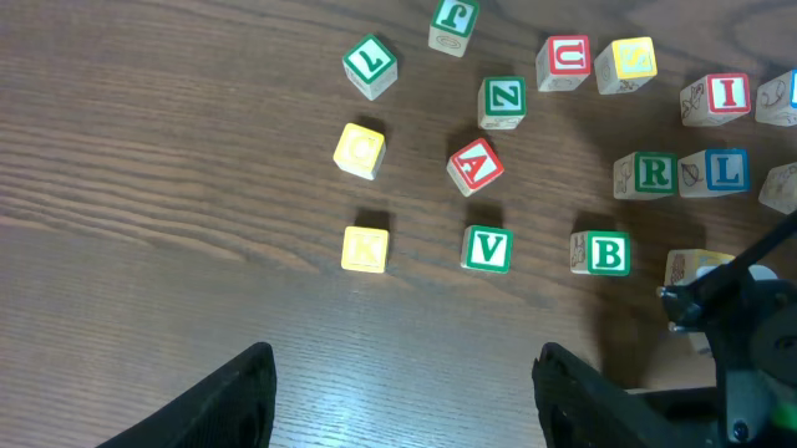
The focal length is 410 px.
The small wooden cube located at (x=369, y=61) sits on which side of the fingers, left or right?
Left
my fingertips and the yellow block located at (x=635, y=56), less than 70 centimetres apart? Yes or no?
Yes
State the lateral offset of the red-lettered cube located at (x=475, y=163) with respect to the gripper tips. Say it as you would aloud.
Right: five centimetres
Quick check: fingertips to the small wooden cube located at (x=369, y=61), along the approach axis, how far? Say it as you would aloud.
Twenty-five centimetres
